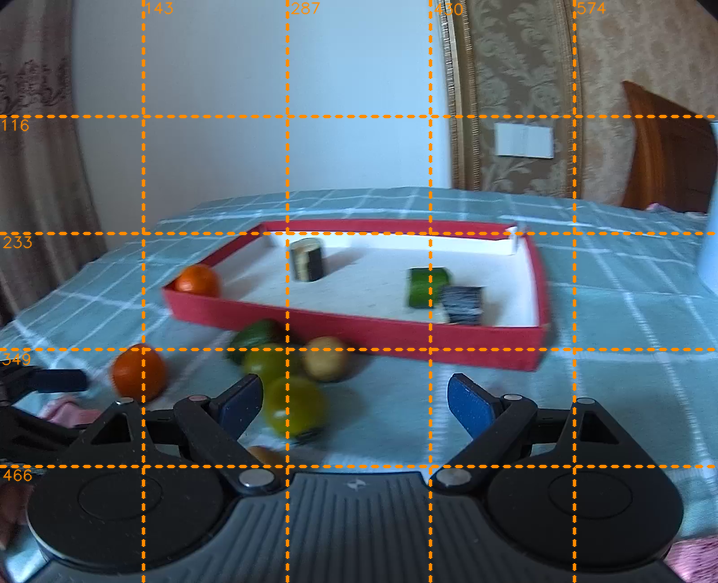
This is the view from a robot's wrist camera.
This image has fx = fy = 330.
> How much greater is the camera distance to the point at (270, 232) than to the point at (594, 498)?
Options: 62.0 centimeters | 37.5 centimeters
37.5 centimeters
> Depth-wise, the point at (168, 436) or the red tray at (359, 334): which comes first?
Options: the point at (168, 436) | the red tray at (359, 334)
the point at (168, 436)
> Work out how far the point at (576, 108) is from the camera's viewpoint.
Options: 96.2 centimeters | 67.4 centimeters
67.4 centimeters
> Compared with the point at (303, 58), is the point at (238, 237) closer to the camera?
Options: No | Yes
Yes
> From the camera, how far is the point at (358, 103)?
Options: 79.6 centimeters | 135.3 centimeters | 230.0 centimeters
79.6 centimeters
